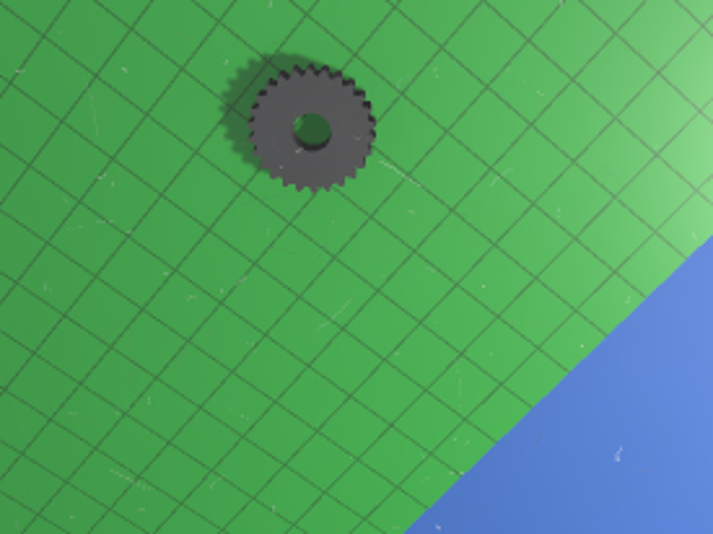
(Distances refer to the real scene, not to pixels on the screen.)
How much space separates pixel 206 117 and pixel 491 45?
0.327 feet

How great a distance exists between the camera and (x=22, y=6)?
336 millimetres

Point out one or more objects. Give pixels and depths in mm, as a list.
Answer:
- gear (322,102): 337 mm

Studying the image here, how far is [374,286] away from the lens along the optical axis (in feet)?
1.223

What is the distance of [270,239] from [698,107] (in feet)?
0.513

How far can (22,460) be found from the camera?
406 millimetres

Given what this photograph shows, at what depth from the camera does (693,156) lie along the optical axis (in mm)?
350

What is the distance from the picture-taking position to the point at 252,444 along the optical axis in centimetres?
40.1

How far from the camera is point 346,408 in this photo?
1.291 ft

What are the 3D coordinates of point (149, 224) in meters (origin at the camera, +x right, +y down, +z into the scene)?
(-0.074, -0.015, 0.365)

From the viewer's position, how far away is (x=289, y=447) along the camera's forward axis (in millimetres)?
401

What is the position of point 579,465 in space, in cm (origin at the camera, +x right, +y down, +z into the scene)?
(8.9, 7.9, 40.2)

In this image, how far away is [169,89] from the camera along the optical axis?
1.134 ft
